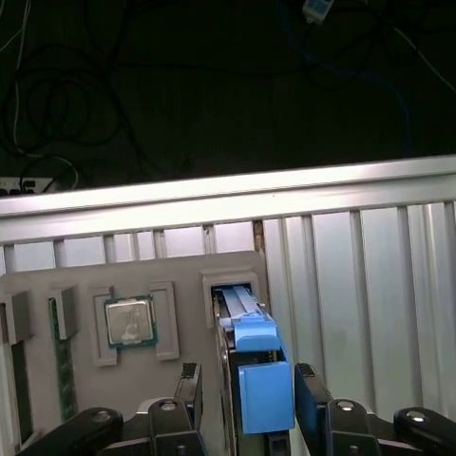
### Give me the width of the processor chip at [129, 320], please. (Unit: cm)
Approx. 3.5 centimeters.

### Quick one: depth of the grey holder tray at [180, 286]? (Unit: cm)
Approx. 28.9 centimeters.

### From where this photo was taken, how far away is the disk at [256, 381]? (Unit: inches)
Approx. 5.6 inches.

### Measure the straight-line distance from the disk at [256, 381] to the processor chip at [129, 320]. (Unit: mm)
Approx. 159 millimeters.

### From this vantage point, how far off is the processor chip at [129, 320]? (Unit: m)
Approx. 0.278 meters.

